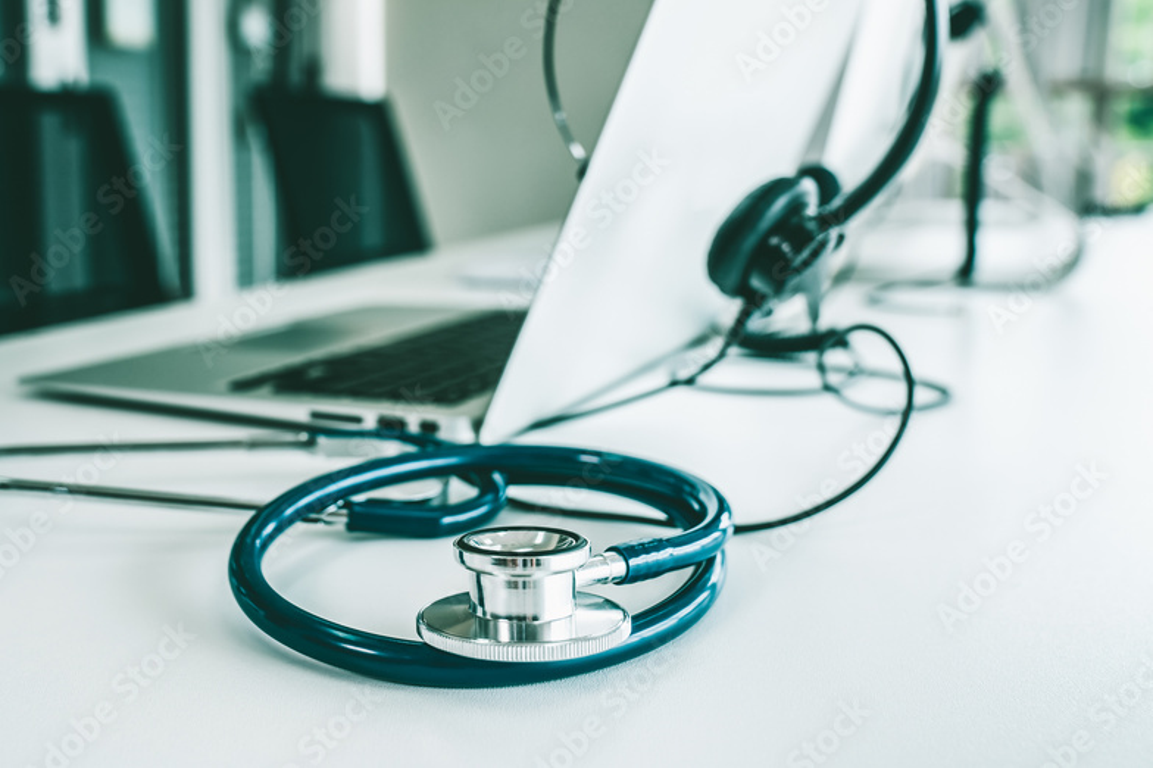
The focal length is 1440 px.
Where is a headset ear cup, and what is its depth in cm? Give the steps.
Position in the image: (758, 236)
Opposite edges: (724, 292), (797, 175)
Span in pixels = √((797 - 724)² + (292 - 175)²) = 138 px
Actual span ≈ 4.5 cm
Depth = focal length × actual span / span in pixels = 1440 × 4.5 / 138 = 47.0 cm
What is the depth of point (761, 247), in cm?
46.5
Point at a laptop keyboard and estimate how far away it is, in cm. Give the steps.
Position in the image: (406, 365)
Opposite edges: (236, 389), (512, 347)
Span in pixels = √((512 - 236)² + (389 - 347)²) = 279 px
Actual span ≈ 10.9 cm
Depth = focal length × actual span / span in pixels = 1440 × 10.9 / 279 = 56.3 cm
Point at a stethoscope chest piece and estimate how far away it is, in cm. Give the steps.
Position in the image: (527, 599)
Opposite edges: (418, 615), (624, 608)
Span in pixels = √((624 - 418)² + (615 - 608)²) = 206 px
Actual span ≈ 4.3 cm
Depth = focal length × actual span / span in pixels = 1440 × 4.3 / 206 = 30.1 cm
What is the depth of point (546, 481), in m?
0.42
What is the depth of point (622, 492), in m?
0.41
